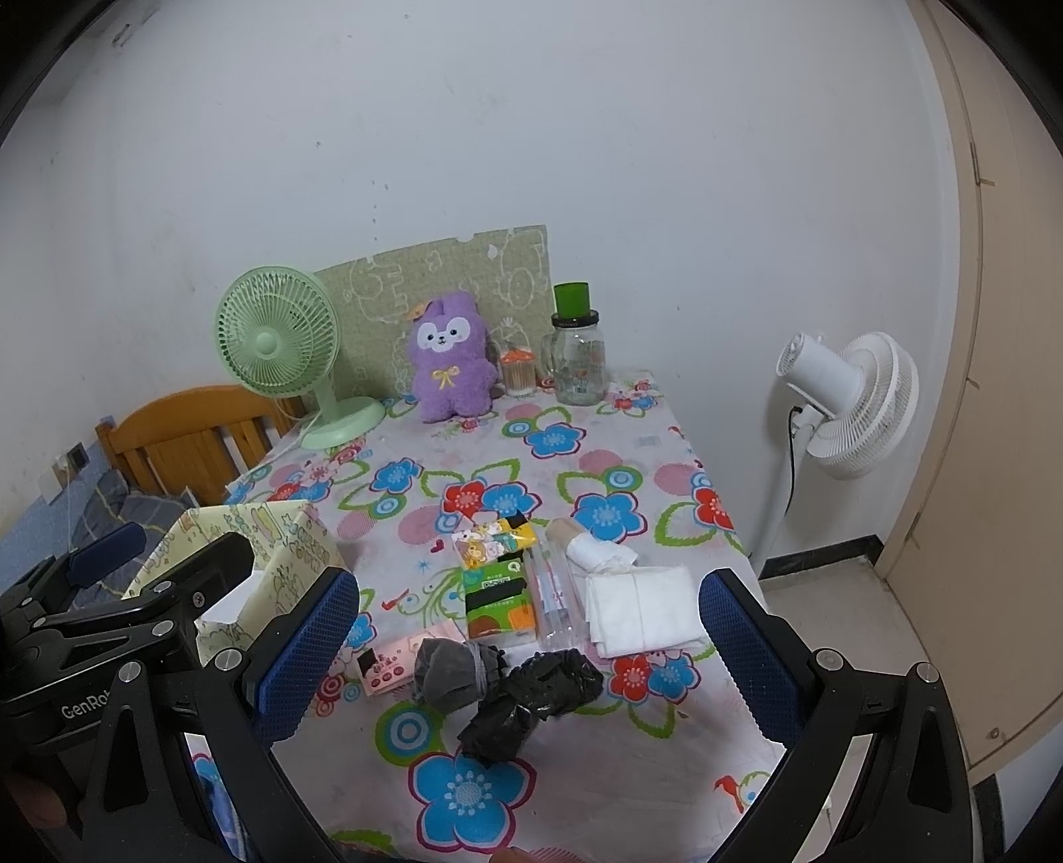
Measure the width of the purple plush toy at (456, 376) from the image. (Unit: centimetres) Probably around 11.9 centimetres.
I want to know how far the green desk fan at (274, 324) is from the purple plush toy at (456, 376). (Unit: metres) Somewhere around 0.293 metres.
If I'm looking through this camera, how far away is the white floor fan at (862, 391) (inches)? It's about 20.4 inches away.
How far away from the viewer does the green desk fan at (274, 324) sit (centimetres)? The camera is 48.1 centimetres from the green desk fan at (274, 324).
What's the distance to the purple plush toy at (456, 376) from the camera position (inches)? It's roughly 24.6 inches from the lens.
